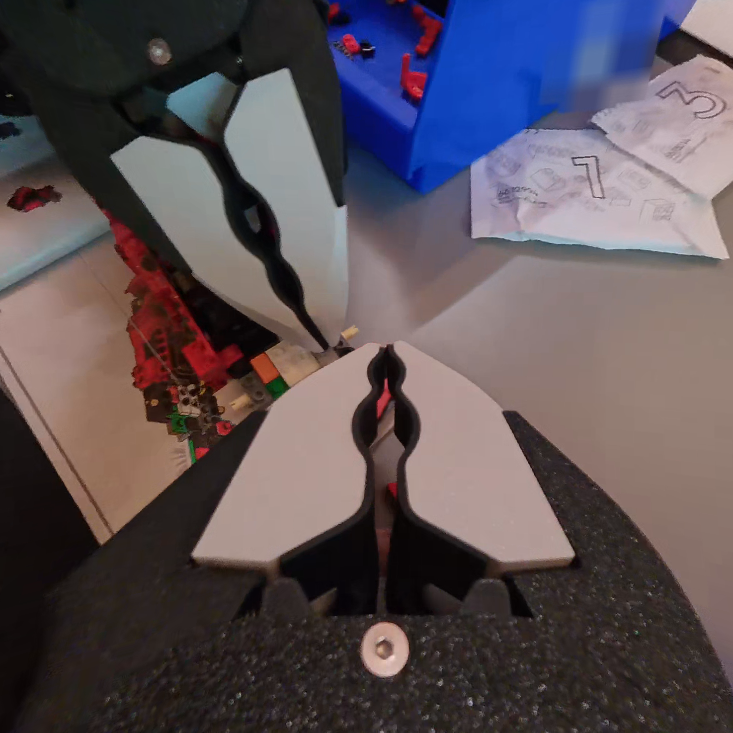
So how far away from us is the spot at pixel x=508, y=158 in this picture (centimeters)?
Estimated at 23.8 centimeters.
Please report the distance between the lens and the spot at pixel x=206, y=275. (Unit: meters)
The camera is 0.147 meters from the spot at pixel x=206, y=275.
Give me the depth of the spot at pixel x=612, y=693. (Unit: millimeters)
The camera is 43 millimeters from the spot at pixel x=612, y=693.
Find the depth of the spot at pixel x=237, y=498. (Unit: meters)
It's roughly 0.075 meters from the lens.
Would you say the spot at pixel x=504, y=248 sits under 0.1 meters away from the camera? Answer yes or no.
No.
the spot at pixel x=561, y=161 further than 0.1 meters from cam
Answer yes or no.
Yes.
